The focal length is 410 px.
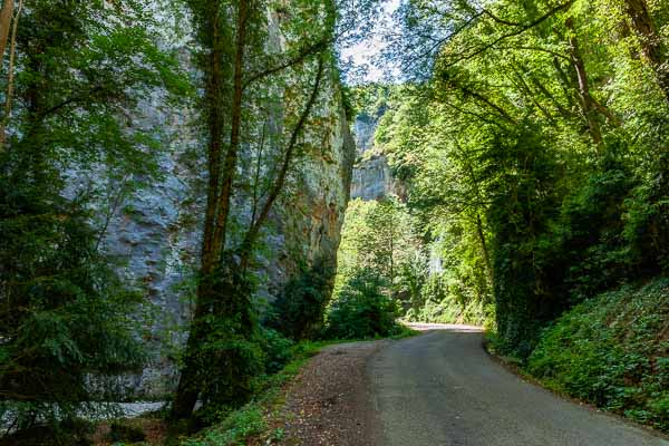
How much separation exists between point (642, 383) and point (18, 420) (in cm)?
856

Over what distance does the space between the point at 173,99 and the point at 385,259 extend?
38.2 metres

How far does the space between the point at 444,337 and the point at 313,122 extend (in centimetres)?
1181

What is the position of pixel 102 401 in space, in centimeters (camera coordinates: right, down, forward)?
(-354, 273, 627)

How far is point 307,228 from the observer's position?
19.8 meters

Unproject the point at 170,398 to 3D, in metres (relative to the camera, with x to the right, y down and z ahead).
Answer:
(-3.67, 3.92, 9.20)

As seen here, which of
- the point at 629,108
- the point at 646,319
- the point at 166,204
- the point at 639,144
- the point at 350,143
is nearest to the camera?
the point at 646,319

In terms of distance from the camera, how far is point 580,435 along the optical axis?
5.12m

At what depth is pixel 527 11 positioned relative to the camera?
12.4 metres

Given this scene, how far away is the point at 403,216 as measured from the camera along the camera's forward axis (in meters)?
50.6

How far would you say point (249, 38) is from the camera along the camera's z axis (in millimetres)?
10016

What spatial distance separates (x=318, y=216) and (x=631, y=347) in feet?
49.8

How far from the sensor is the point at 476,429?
213 inches

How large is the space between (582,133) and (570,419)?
37.3ft

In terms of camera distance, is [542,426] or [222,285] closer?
[542,426]

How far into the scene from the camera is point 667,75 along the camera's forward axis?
8484 millimetres

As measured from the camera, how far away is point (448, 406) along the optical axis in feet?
21.4

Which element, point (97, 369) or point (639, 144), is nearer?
point (97, 369)

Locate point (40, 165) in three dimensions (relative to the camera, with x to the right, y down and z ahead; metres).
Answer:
(-4.33, -0.85, 6.06)

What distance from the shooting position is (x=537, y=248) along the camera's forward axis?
1187 cm

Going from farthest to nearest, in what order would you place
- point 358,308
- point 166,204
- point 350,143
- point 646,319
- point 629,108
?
point 350,143 → point 358,308 → point 166,204 → point 629,108 → point 646,319

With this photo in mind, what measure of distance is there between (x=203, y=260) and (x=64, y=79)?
4313 millimetres

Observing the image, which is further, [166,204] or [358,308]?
[358,308]
